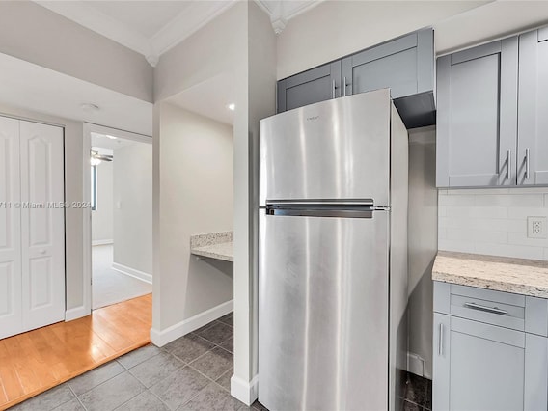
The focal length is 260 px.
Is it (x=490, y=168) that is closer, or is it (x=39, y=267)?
(x=490, y=168)

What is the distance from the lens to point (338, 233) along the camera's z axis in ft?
4.18

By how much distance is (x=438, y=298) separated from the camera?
134cm

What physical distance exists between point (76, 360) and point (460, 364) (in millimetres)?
2685

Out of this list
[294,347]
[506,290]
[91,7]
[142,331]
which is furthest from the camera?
[142,331]

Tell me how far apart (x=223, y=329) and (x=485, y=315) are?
2212 millimetres

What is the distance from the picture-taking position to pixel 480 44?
4.97 feet

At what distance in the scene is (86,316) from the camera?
2.92 m

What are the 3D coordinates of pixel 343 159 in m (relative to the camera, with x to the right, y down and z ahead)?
(0.34, -0.22, 1.26)

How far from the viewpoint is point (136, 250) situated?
4299 millimetres

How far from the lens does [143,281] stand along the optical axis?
415cm

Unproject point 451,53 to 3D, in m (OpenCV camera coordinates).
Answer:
(1.10, -0.94, 1.59)

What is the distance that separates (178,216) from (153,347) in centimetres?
118

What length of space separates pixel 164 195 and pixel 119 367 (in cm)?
141

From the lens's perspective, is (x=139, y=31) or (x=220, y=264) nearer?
(x=139, y=31)

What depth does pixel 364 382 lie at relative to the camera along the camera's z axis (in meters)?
1.21

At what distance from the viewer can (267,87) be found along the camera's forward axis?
6.08 ft

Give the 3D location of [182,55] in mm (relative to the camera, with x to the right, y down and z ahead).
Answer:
(-751, -1236, 2138)

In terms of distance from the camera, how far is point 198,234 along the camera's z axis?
2686 millimetres

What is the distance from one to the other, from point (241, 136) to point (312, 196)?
687mm

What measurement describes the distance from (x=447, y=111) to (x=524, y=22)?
51cm

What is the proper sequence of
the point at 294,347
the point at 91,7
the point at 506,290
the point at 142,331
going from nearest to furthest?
1. the point at 506,290
2. the point at 294,347
3. the point at 91,7
4. the point at 142,331
